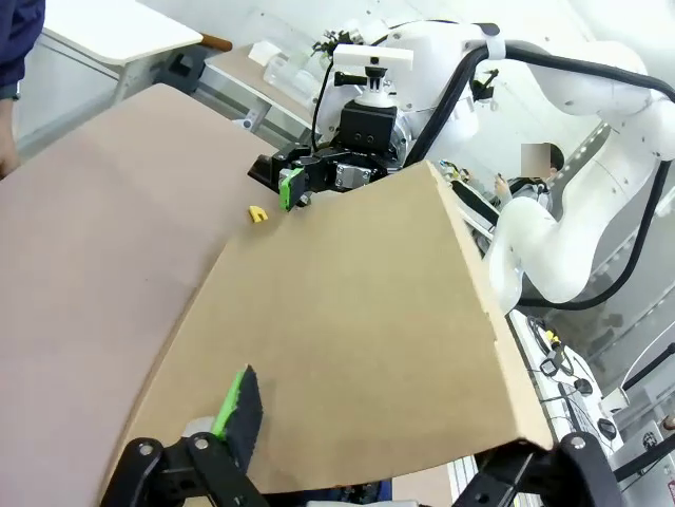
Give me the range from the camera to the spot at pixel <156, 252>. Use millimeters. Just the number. 372
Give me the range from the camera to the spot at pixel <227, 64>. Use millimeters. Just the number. 1435
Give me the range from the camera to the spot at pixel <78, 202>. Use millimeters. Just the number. 342
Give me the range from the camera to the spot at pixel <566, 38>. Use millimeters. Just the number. 2486
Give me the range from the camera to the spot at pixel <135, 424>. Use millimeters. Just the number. 233
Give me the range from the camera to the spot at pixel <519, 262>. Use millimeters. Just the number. 676
